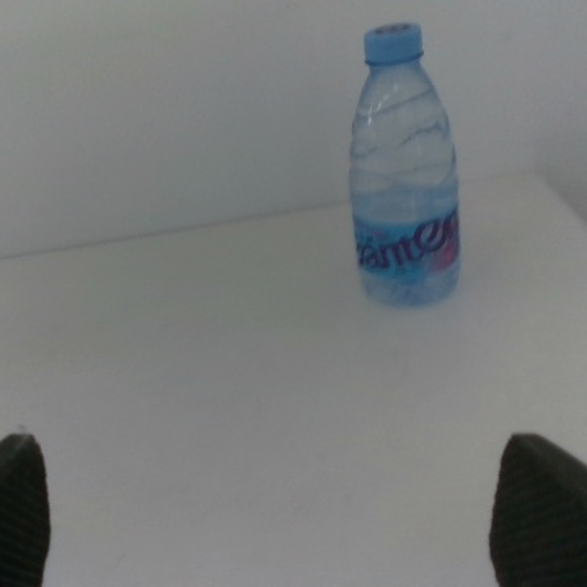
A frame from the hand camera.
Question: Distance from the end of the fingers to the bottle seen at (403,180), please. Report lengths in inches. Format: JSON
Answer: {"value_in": 13.5}

